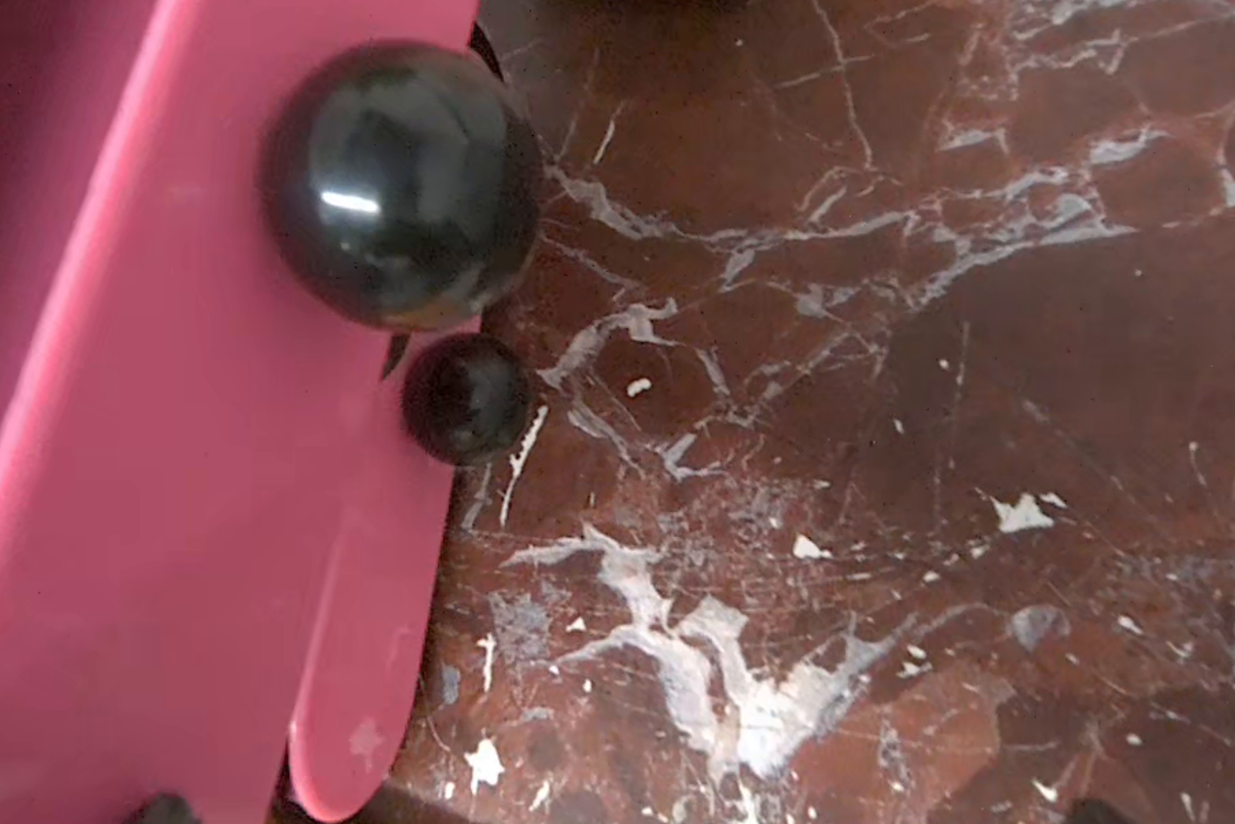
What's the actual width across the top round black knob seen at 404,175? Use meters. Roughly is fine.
Roughly 0.03m.
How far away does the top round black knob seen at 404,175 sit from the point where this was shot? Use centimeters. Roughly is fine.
Depth: 10cm.
